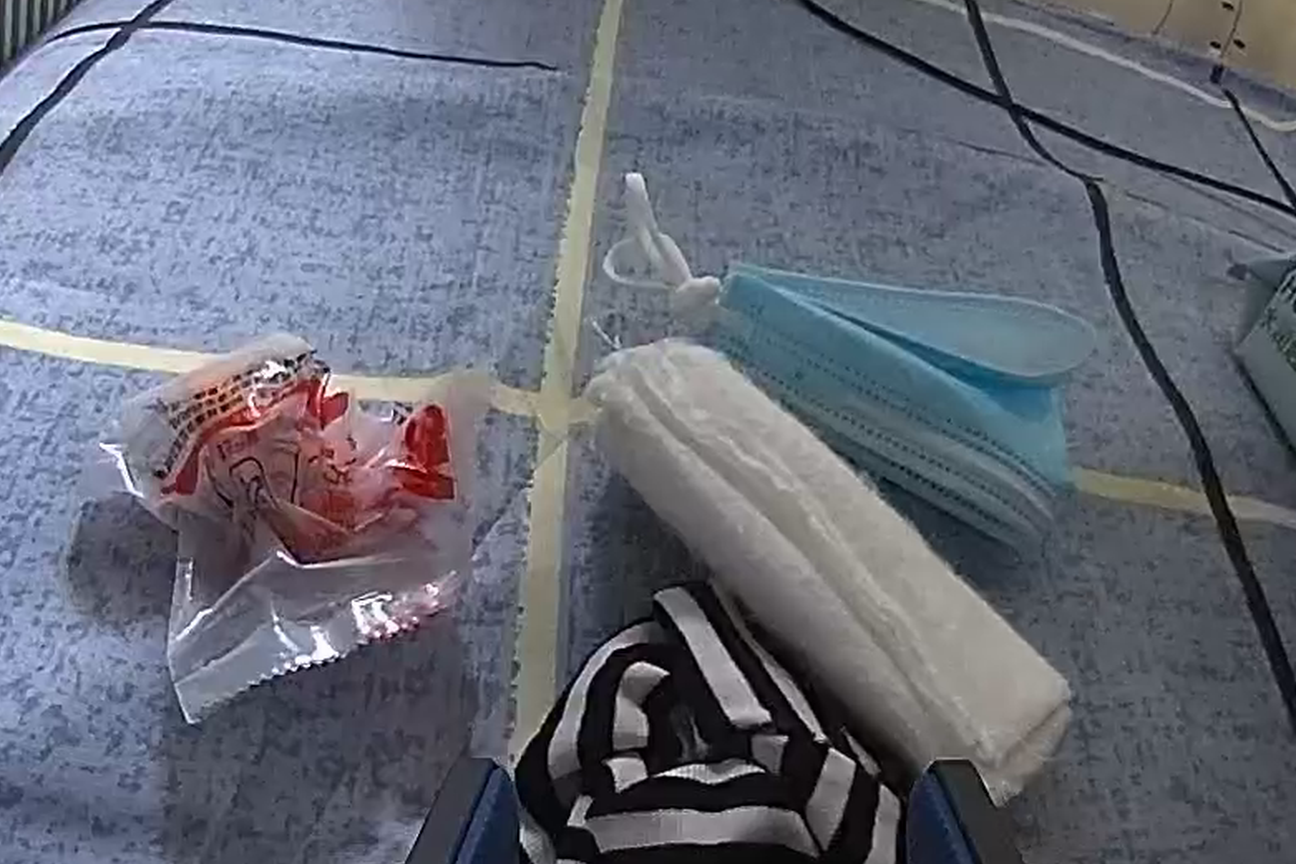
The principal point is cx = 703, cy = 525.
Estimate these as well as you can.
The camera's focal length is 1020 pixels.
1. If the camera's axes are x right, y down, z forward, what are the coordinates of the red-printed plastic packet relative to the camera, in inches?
(-2.6, -0.2, 6.1)
